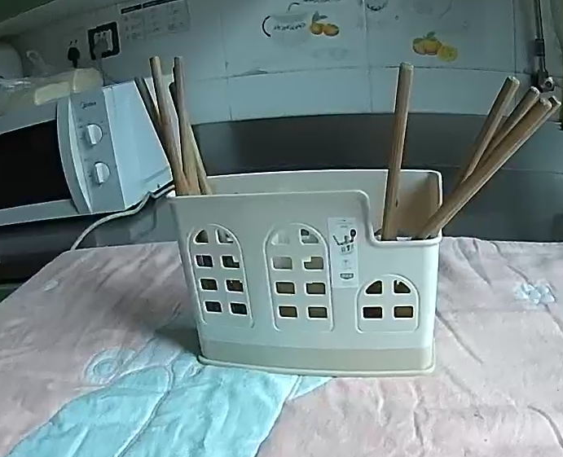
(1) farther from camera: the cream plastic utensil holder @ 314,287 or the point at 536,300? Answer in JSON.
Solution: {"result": "point at 536,300"}
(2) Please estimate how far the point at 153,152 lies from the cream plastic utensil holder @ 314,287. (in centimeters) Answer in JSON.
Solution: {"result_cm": 76.0}
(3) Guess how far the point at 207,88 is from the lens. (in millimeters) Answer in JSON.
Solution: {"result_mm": 1194}
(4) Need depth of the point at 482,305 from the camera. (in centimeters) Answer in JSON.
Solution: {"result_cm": 45.2}
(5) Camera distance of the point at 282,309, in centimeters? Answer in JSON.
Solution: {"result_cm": 36.7}
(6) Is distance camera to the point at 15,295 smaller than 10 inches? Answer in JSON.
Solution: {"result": false}
